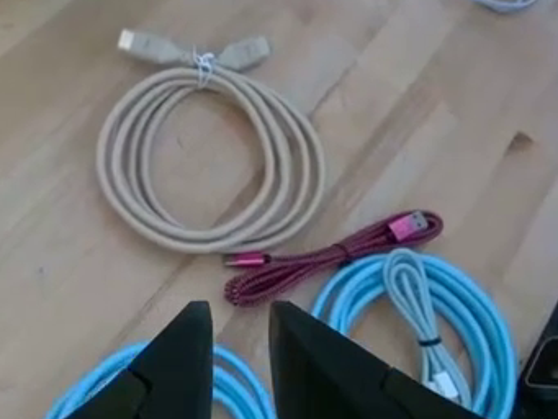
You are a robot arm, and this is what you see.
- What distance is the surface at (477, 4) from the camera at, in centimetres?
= 51.6
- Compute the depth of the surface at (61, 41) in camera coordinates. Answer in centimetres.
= 36.0
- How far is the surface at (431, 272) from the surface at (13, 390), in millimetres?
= 279
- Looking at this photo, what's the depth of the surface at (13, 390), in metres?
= 0.274
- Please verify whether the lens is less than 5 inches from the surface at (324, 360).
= yes
